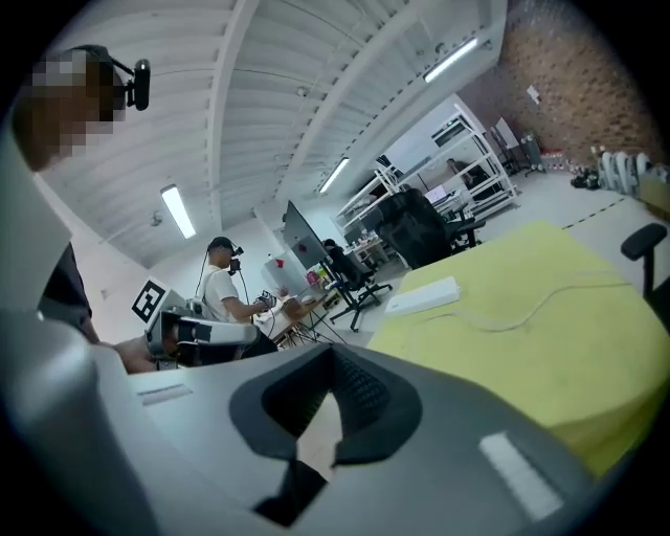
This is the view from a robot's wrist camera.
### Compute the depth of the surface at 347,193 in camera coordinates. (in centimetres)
The distance between the lens and the surface at 347,193 is 510.9 cm.

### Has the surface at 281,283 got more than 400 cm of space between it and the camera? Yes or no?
no

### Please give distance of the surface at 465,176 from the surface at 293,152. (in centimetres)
The actual distance between the surface at 465,176 and the surface at 293,152 is close to 369.2 cm.

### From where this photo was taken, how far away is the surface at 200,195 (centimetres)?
The distance from the camera to the surface at 200,195 is 167.7 cm.

